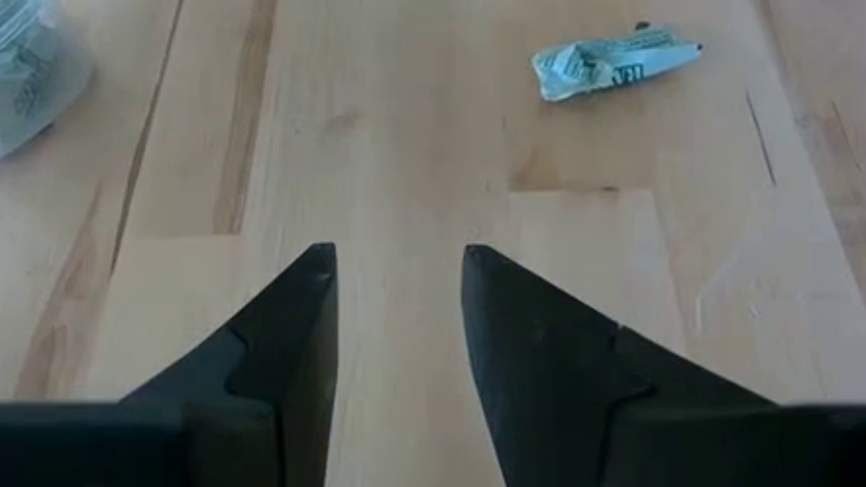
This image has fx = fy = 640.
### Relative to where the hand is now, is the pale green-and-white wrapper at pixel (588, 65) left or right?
right

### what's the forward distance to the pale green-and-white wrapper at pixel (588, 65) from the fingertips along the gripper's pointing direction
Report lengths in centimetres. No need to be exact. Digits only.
11

